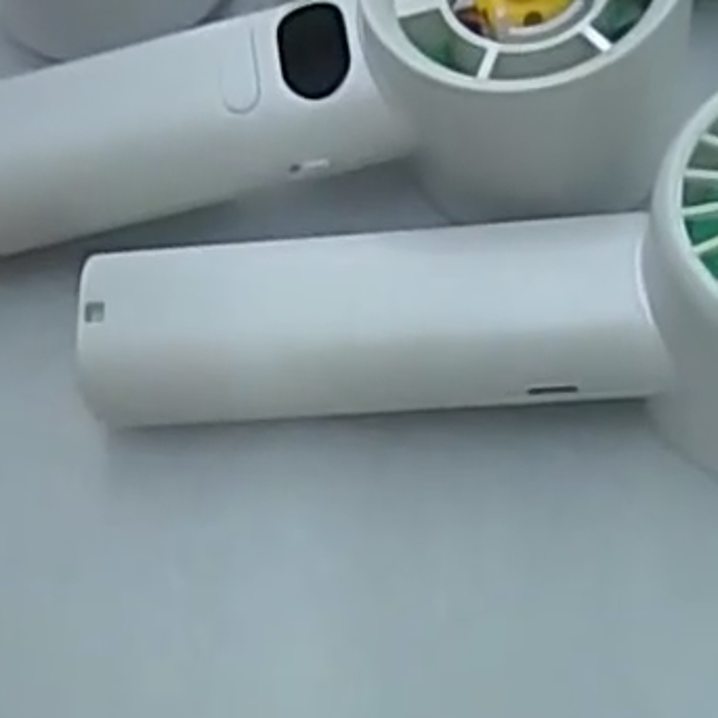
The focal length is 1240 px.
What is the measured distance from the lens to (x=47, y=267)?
9.94 inches

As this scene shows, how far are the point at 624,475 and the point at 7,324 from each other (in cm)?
12.5

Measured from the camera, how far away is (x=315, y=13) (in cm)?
24.4

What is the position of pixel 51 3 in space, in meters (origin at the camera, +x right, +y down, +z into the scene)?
(-0.066, -0.075, 0.279)

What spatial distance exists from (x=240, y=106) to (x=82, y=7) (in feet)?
0.224

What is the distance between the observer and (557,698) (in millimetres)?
224

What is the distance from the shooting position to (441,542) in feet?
0.753

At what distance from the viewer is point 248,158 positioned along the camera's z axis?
239 millimetres

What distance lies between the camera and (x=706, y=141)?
206mm

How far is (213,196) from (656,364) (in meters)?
0.090

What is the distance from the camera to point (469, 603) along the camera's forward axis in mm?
228

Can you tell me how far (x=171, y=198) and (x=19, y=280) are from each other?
37mm

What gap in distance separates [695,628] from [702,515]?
0.069ft

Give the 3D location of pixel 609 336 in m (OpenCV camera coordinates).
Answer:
(0.044, -0.004, 0.219)

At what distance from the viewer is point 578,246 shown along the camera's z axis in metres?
0.227

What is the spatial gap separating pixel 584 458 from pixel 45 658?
0.107m

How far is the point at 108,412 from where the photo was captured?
23.7cm

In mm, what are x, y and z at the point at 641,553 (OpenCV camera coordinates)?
(53, 36, 227)
